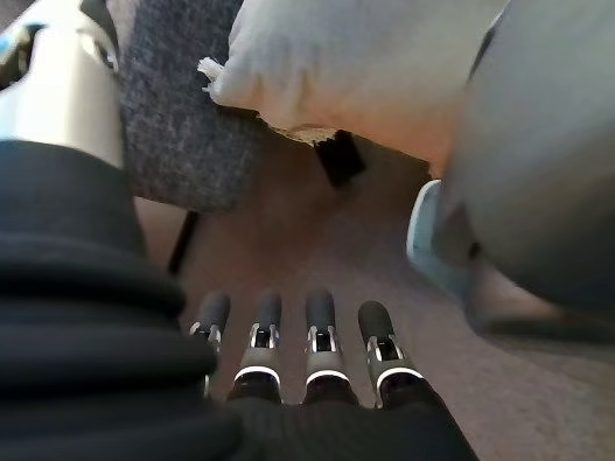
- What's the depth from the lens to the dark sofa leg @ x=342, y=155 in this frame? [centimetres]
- It's about 60.4 cm away.
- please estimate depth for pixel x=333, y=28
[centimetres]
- I'd estimate 25.4 cm.
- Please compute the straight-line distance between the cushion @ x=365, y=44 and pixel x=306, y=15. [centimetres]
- That's roughly 4.7 cm.
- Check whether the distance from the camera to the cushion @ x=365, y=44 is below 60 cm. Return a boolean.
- True
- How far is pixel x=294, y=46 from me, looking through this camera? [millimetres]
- It's about 261 mm away.
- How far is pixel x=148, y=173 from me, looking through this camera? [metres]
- Roughly 0.332 m.
